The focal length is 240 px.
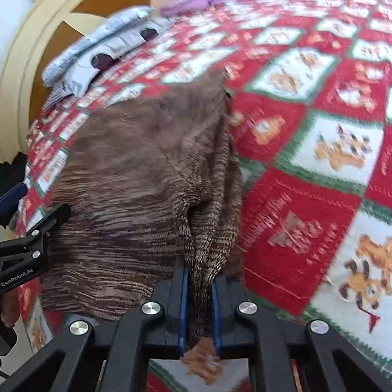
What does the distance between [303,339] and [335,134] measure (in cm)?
18.0

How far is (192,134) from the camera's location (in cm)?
17.7

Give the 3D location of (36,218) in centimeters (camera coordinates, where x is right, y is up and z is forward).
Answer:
(-23.8, -3.2, 29.2)

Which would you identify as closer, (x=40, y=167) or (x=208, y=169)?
(x=208, y=169)

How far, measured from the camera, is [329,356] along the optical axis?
0.156 ft

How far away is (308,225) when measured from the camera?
0.476 feet

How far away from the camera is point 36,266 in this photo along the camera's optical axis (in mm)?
147

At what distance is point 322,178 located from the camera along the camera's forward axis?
16.0 centimetres

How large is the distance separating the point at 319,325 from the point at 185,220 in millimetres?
84

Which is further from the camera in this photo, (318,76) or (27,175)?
(27,175)

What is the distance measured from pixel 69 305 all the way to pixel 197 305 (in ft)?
0.433

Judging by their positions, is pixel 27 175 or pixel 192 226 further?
pixel 27 175

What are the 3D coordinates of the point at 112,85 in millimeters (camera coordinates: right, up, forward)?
(-206, 273, 504)

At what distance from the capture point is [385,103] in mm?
173

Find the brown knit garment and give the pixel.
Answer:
(133,183)

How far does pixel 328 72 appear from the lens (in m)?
0.236

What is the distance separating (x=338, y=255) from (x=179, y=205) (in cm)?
10.4

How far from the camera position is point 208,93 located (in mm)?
204
